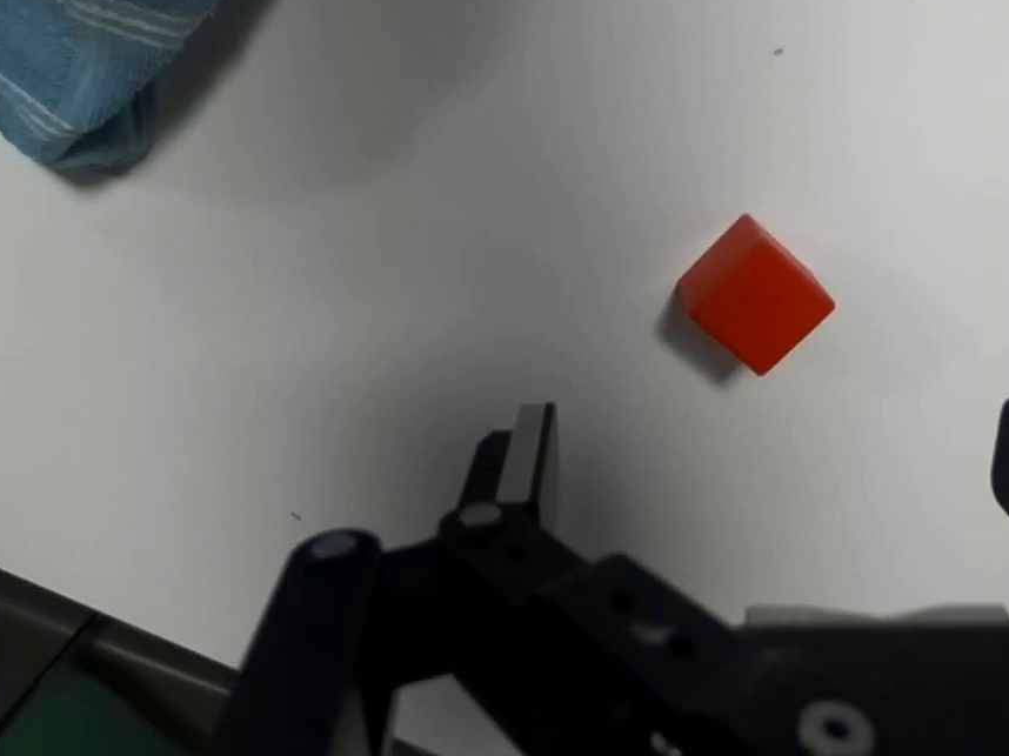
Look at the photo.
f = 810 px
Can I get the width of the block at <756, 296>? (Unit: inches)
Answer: 2.5 in
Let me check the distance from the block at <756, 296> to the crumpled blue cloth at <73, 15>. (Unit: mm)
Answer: ~300 mm
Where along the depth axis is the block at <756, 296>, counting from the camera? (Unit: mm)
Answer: 366 mm.
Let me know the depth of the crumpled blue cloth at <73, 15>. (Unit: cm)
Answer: Around 31.3 cm.
